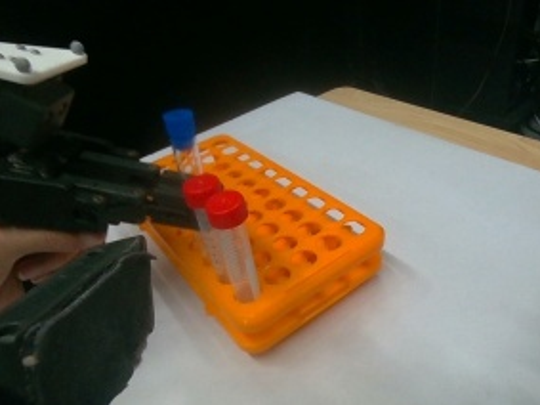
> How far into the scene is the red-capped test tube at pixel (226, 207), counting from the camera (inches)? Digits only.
8.1
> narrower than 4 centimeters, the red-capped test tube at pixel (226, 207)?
Yes
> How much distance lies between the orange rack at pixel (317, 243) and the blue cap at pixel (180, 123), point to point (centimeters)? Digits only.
11.9
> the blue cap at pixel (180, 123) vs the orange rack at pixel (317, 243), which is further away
orange rack
